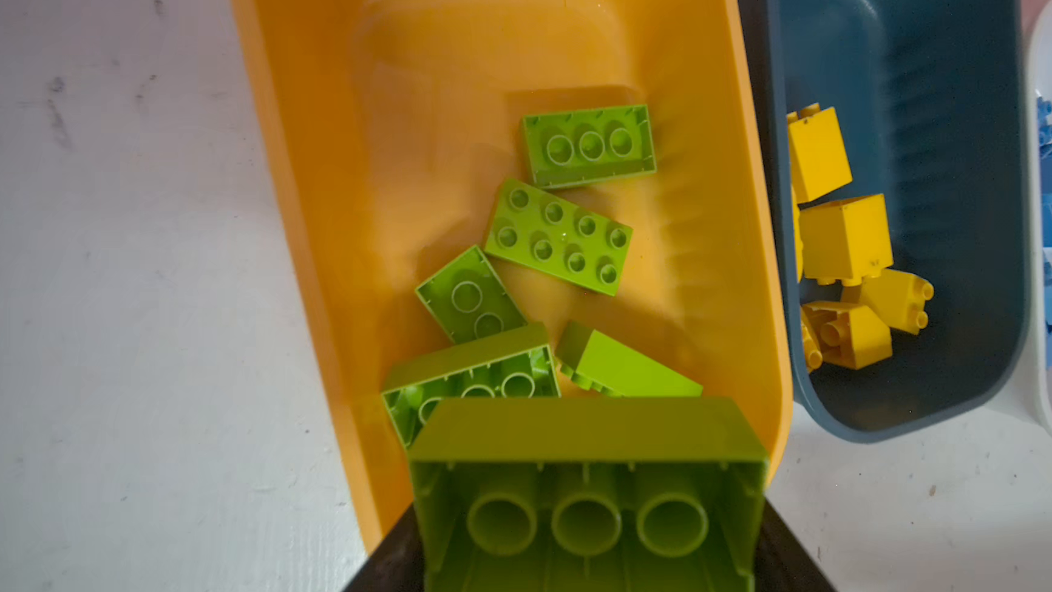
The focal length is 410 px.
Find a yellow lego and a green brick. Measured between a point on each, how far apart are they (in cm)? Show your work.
Yellow lego: pixel (844, 226), depth ~ 22.0 cm
Green brick: pixel (654, 537), depth ~ 7.3 cm
Difference in the image plane ~ 14.9 cm
Depth difference = 22.0 - 7.3 = 14.7 cm
Straight-line distance = sqrt(difference in the image plane**2 + depth difference**2) = sqrt(14.9**2 + 14.7**2) = 20.9 cm
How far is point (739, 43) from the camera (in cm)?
15.6
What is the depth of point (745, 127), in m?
0.159
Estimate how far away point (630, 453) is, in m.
0.070
